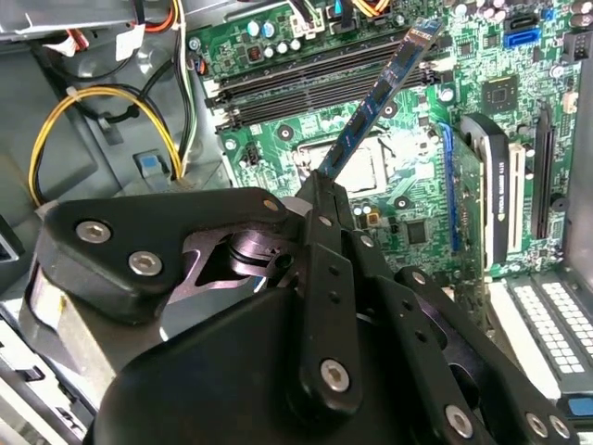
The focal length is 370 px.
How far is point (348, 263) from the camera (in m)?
0.099
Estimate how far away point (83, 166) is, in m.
0.283
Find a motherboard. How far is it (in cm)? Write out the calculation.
Pixel: (456, 181)
Opposite edges: (220, 146), (573, 146)
Apparent size = 573 - 220 = 353 px
Physical size ≈ 25.1 cm
Depth = focal length × physical size / apparent size = 370 × 25.1 / 353 = 26.3 cm
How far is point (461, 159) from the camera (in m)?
0.229
